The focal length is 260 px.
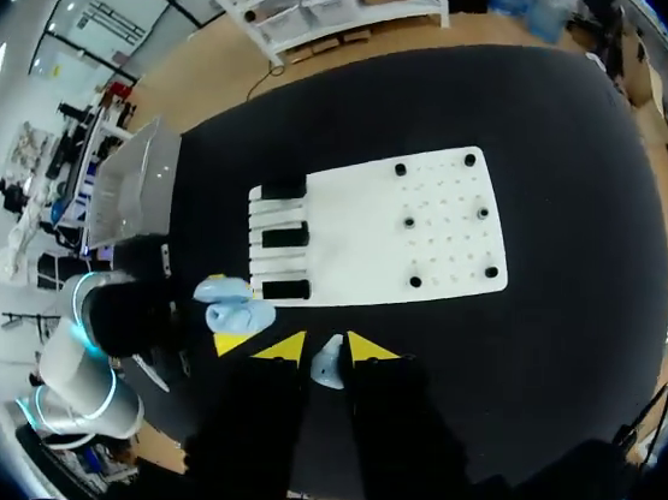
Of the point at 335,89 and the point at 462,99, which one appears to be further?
the point at 335,89

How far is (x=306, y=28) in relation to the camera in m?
1.079

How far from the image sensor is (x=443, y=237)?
24.3 cm

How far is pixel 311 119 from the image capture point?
31.8cm

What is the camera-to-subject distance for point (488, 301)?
0.739ft

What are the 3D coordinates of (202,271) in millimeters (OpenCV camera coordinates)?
(-201, 33, 354)

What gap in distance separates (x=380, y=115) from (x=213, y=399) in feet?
1.596

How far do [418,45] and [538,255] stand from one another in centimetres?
147.5

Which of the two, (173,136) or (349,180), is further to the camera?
(173,136)

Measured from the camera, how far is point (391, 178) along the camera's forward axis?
0.872 feet

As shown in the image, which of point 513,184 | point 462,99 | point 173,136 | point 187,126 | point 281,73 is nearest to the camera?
point 513,184

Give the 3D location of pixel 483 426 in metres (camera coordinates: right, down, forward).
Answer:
(0.172, 0.206, 0.203)

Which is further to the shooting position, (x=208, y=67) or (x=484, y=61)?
(x=208, y=67)

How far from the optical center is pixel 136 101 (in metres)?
2.242

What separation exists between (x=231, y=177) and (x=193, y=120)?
181.7 centimetres

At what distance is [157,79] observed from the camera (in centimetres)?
210.6

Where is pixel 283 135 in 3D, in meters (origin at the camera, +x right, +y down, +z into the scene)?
(-0.072, -0.163, 0.330)

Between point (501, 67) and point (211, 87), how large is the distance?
84.27 inches

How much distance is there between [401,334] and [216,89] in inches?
84.37

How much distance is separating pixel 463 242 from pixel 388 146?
140 mm

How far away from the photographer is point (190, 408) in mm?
345

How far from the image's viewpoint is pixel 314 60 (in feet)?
4.162

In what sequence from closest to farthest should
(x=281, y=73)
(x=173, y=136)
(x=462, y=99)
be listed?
(x=462, y=99) < (x=173, y=136) < (x=281, y=73)
